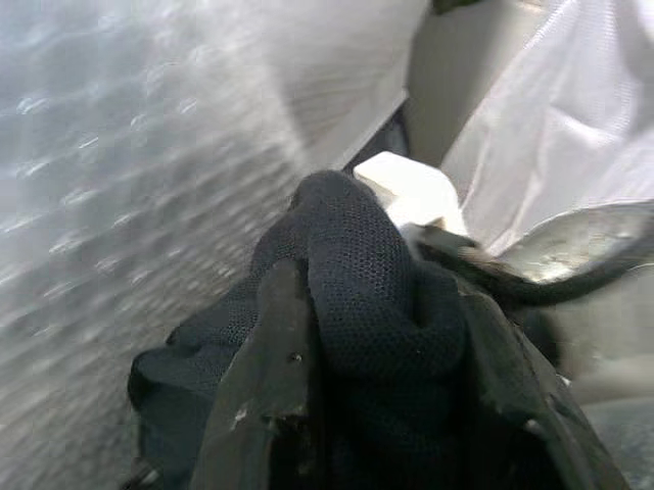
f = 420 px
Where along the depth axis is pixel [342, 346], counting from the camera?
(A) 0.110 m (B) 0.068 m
(B) 0.068 m
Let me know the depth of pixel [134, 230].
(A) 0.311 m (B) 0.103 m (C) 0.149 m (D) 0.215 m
(B) 0.103 m
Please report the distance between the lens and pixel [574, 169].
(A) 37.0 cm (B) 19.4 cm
(A) 37.0 cm
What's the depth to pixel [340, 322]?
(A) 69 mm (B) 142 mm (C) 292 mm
(A) 69 mm
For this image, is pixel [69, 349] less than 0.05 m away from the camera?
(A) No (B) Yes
(A) No
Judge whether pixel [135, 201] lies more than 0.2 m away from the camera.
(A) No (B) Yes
(A) No
